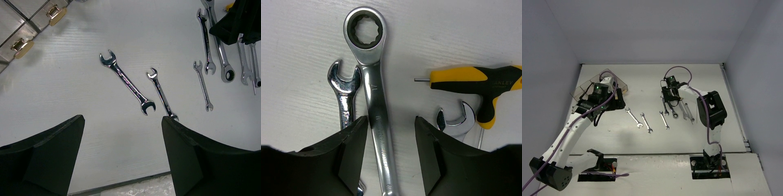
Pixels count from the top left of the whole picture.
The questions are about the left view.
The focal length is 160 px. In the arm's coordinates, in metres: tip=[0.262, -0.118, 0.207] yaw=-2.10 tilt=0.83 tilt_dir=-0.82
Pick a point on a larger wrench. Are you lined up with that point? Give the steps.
Larger wrench: pixel (127, 83)
Going straight down, the gripper lands at: (98, 100)
Offset right in the picture: about 0.061 m
Offset up in the picture: about 0.036 m
Picture right, in the arm's axes = (cos(yaw), sin(yaw)) = (cos(-2.10), sin(-2.10)) = (-0.505, -0.863)
Picture up, in the arm's axes = (-sin(yaw), cos(yaw)) = (0.863, -0.505)
Move = offset right * picture right + offset up * picture up = 0.061 * (-0.505, -0.863) + 0.036 * (0.863, -0.505) = (0.000, -0.071) m
Goal = tip + move = (0.262, -0.118) + (0.000, -0.071) = (0.262, -0.189) m
Distance to move = sqrt(0.000^2 + (-0.071)^2) = 0.071 m
Lined up (within 0.02 m)? 0.071 >= 0.02, so no
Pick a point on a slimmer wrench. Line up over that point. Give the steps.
Slimmer wrench: pixel (162, 95)
Going straight down, the gripper lands at: (98, 100)
Offset right in the picture: about 0.146 m
Offset up in the picture: about 0.009 m
Picture right, in the arm's axes = (cos(yaw), sin(yaw)) = (cos(-2.10), sin(-2.10)) = (-0.505, -0.863)
Picture up, in the arm's axes = (-sin(yaw), cos(yaw)) = (0.863, -0.505)
Move = offset right * picture right + offset up * picture up = 0.146 * (-0.505, -0.863) + 0.009 * (0.863, -0.505) = (-0.066, -0.131) m
Goal = tip + move = (0.262, -0.118) + (-0.066, -0.131) = (0.196, -0.249) m
Distance to move = sqrt((-0.066)^2 + (-0.131)^2) = 0.147 m
Already lined up (within 0.02 m)? 0.147 >= 0.02, so no
